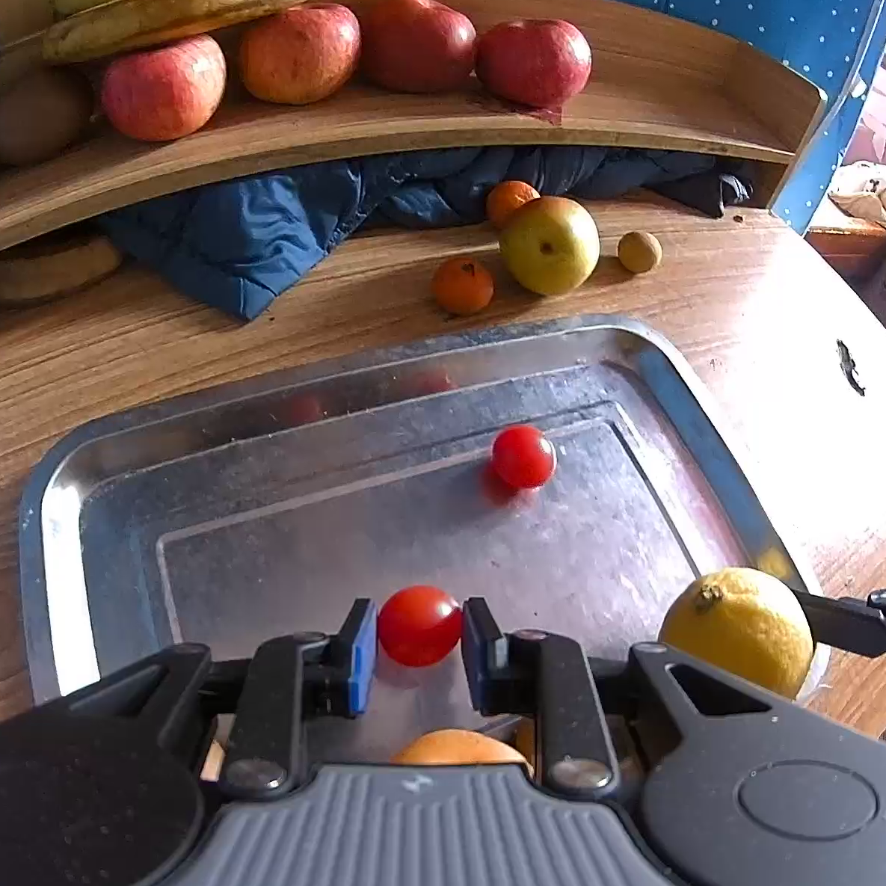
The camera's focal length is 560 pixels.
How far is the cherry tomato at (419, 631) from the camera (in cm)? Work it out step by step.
Real span: about 2.4 cm
Opposite edges: (419, 585), (419, 668)
Span in pixels = 668 - 585 = 83 px
Depth = focal length * real span / span in pixels = 560 * 2.4 / 83 = 16.2 cm
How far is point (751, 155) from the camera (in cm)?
32.7
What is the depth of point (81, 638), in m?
0.16
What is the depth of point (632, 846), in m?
0.05
